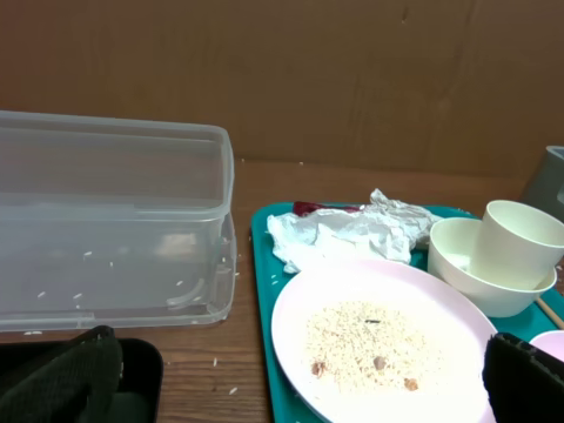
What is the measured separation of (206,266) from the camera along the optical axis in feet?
0.991

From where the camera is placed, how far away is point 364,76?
569 mm

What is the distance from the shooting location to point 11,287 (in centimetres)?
28.2

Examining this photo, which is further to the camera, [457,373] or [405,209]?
[405,209]

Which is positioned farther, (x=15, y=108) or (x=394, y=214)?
(x=15, y=108)

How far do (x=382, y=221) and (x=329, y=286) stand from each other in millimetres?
119

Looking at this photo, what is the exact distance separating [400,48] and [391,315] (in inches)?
15.96

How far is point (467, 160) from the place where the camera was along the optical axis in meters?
0.661

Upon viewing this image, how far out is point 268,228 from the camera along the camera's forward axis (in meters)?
0.407

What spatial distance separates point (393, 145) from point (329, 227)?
29.1cm

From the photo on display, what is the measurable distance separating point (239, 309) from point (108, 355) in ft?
0.807

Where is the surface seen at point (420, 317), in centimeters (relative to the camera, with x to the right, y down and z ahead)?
(12.1, 9.3, 32.7)

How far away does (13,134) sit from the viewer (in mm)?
402

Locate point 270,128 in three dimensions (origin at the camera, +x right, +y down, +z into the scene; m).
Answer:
(-0.016, -0.130, 0.603)

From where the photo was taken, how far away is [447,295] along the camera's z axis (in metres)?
0.337

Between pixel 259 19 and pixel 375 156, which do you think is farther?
pixel 375 156

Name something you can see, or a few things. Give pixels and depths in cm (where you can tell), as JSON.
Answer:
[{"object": "clear tub", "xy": [68, 223]}, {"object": "round white plate", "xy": [375, 341], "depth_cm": 30.4}]

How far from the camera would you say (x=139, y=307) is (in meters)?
0.319
